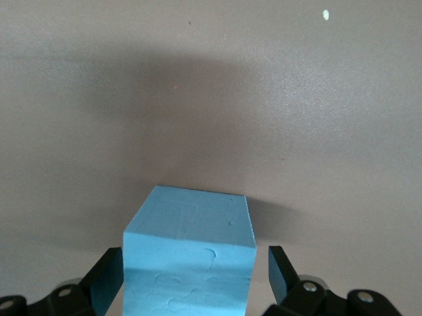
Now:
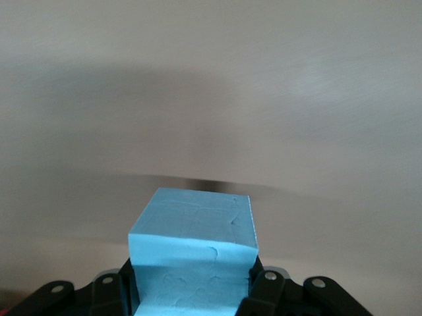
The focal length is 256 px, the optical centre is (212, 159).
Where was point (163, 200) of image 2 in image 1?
moved
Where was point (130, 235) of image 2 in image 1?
moved
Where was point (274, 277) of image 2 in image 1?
on the gripper
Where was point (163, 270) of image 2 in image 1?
moved
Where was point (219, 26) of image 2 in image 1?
out of view
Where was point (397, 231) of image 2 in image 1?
[34, 260]
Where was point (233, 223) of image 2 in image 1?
moved
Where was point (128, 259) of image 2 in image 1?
on the gripper
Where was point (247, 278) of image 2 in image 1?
on the gripper
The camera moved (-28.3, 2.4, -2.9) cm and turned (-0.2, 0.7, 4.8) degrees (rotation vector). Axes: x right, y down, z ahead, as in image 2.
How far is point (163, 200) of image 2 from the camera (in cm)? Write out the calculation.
Match in image 1: it moved, so can't triangulate
Depth ≈ 15.1 cm
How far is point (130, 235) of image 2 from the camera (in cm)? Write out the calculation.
Match in image 1: it moved, so can't triangulate
Depth ≈ 11.5 cm
